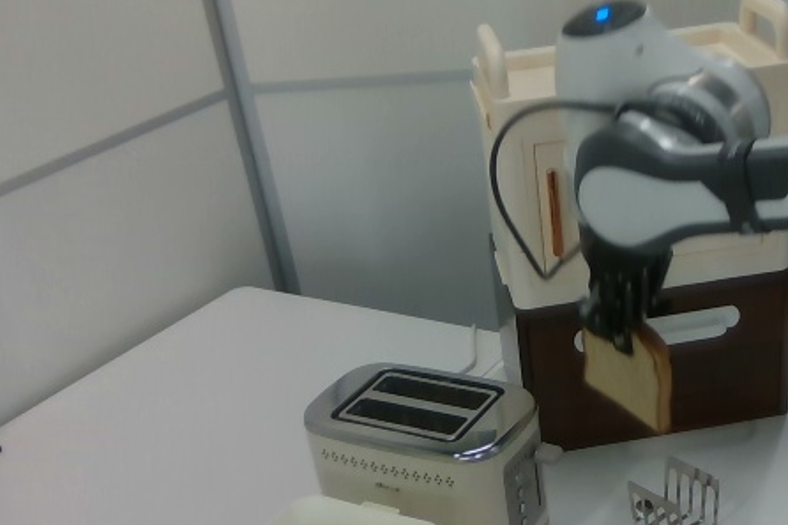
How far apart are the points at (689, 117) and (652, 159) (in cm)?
6.0
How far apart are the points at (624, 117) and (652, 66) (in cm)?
6.0
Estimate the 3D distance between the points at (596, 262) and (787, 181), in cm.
30.4
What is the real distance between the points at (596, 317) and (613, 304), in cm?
4.8
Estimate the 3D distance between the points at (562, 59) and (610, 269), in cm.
20.7
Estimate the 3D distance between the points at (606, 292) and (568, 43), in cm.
24.7
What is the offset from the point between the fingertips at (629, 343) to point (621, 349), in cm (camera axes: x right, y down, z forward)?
-1.1, 0.7, -2.2
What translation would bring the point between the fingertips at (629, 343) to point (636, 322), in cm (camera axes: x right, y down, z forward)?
0.6, -2.0, -1.8
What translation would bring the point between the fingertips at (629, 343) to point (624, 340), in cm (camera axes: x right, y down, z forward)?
-0.7, -0.2, -2.7
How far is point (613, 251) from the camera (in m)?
0.979
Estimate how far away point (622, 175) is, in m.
0.779
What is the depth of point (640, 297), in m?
1.066
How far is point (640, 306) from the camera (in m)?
1.076
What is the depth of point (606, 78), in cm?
84.7
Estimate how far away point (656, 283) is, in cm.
107.8
